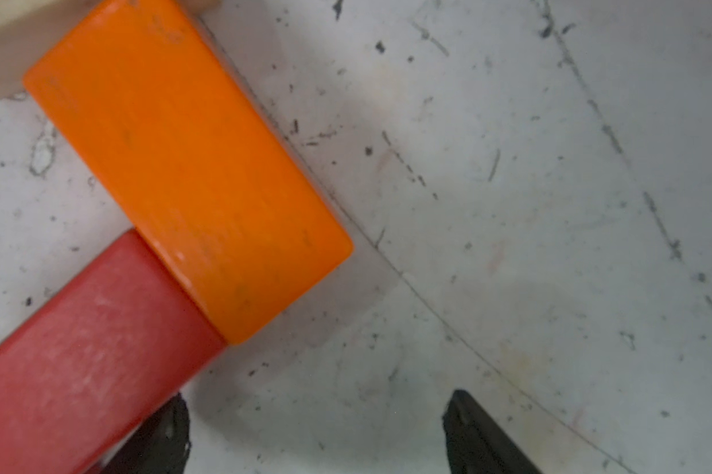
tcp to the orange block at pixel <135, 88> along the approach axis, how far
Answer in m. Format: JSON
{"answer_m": 0.005}
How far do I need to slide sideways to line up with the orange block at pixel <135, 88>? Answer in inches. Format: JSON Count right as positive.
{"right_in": -1.2}
